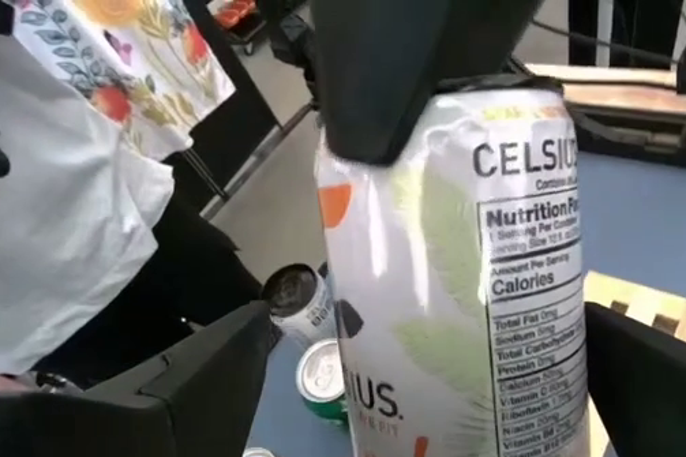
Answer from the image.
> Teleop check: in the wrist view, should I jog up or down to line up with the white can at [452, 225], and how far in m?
0.035 up
